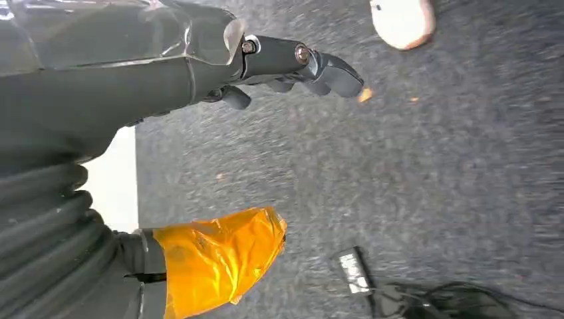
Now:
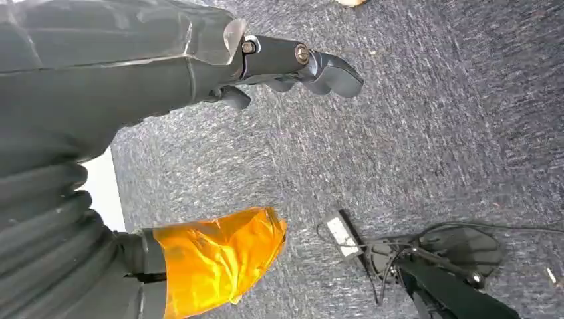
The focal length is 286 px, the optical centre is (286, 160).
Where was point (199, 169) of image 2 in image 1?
[220, 176]
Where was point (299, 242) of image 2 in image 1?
[308, 268]
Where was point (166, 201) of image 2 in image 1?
[181, 202]
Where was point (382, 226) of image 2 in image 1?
[394, 272]
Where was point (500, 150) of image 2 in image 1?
[530, 223]
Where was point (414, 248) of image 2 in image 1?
[425, 304]
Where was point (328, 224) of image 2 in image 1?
[341, 258]
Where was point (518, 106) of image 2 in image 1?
[556, 184]
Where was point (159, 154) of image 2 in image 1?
[181, 153]
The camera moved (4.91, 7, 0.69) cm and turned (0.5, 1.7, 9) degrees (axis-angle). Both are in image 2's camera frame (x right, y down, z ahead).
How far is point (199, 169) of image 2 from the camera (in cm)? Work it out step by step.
Same point in image 1: (220, 176)
Lens distortion: small
Without the rotation = (220, 176) rotated by (-0.5, -1.7, -9) degrees = (215, 189)
Disparity in y = 189 - 169 = 20 px
Pixels from centre = 189 - 160 = 29 px
Depth = (focal length * move down - pixels from centre * move ahead) / disparity = (286 * 7 - 29 * 0.69) / 20 = (2002 - 20.01) / 20 = 1981.99 / 20 = 99.1 cm
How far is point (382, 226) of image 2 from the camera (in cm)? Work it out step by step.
Same point in image 1: (394, 272)
Lens distortion: small
Without the rotation = (394, 272) rotated by (-0.5, -1.7, -9) degrees = (401, 256)
Disparity in y = 256 - 226 = 30 px
Pixels from centre = 256 - 160 = 96 px
Depth = (focal length * move down - pixels from centre * move ahead) / disparity = (286 * 7 - 96 * 0.69) / 30 = (2002 - 66.24) / 30 = 1935.76 / 30 = 64.5 cm
